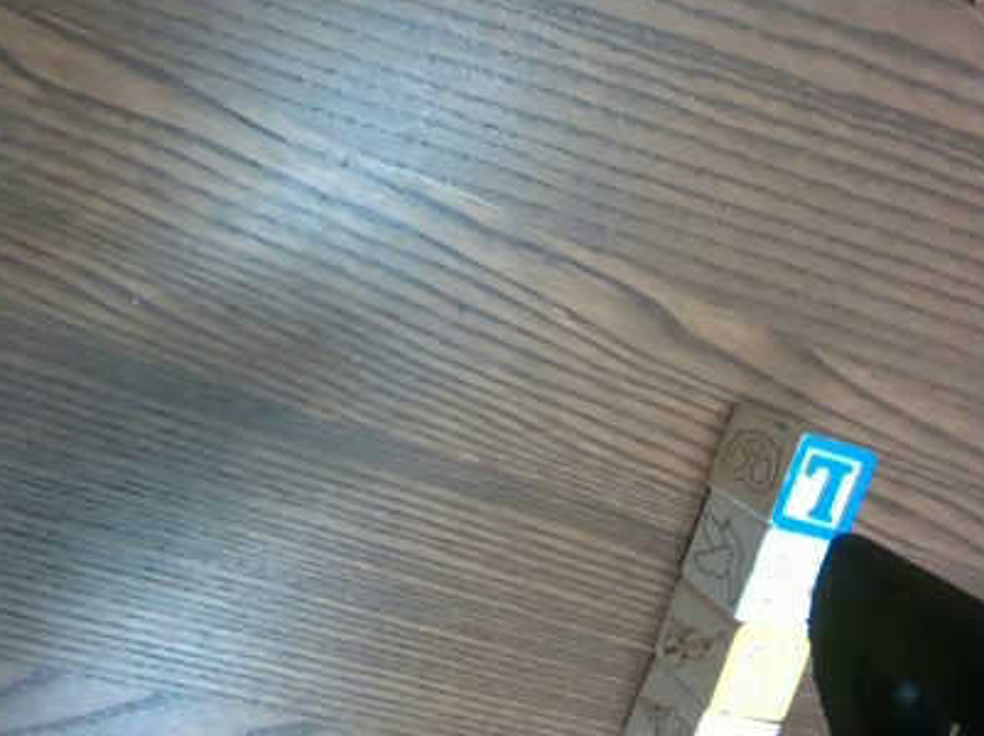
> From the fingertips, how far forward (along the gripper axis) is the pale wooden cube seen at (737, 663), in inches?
Approximately 4 inches.
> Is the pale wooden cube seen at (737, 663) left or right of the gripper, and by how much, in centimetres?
Right by 11 centimetres.
